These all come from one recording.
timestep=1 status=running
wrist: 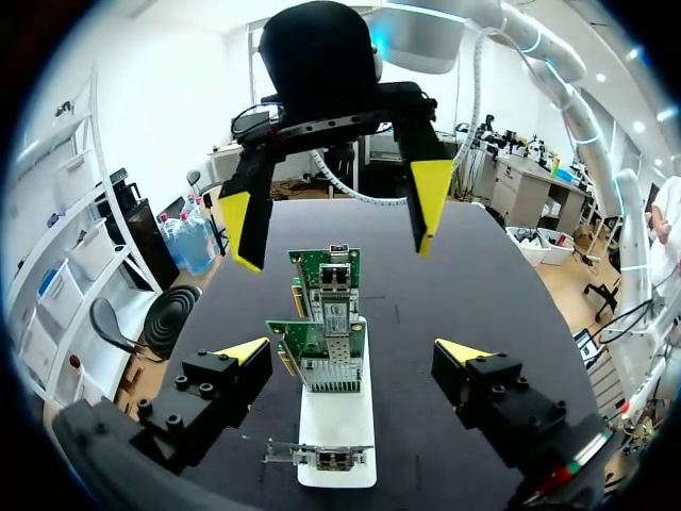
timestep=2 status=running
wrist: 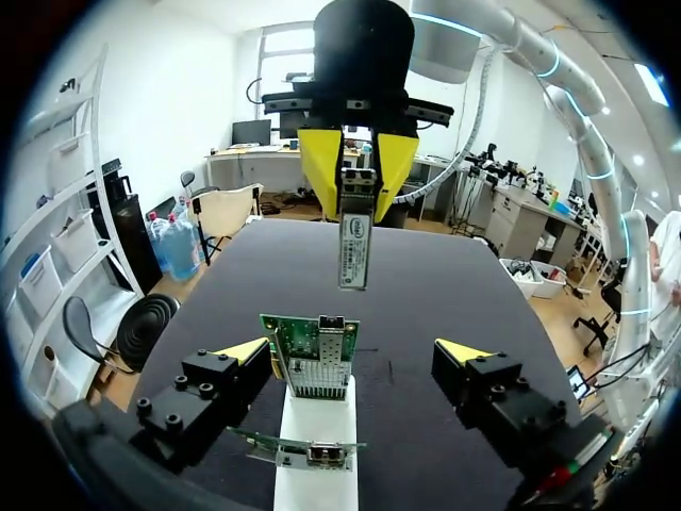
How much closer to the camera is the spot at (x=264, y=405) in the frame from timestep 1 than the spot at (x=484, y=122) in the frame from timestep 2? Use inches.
73.8 inches.
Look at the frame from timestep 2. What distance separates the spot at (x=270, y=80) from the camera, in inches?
85.8 inches.
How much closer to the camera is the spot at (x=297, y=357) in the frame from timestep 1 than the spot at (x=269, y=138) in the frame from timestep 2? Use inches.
89.8 inches.
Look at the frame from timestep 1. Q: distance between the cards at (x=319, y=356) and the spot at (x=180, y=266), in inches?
77.7 inches.
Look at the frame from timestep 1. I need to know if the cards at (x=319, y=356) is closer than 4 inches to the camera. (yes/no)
No.
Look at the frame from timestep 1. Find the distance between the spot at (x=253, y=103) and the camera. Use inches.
92.6 inches.
